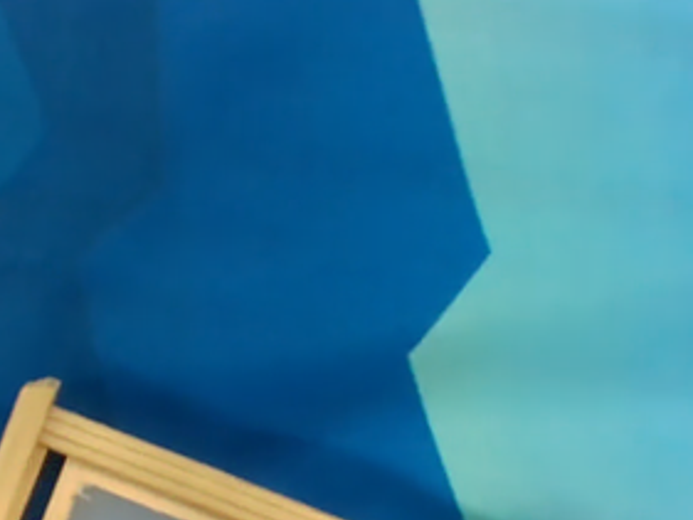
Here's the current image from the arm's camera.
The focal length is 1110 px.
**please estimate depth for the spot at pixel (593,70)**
28.0 centimetres

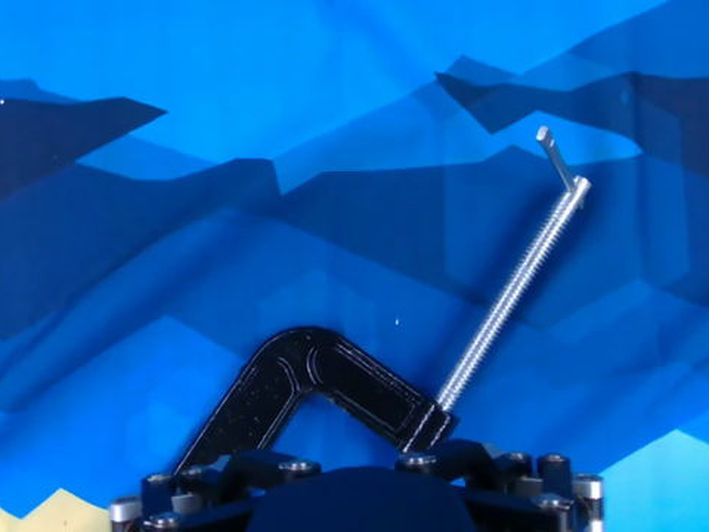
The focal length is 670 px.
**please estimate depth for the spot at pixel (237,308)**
44.3 centimetres

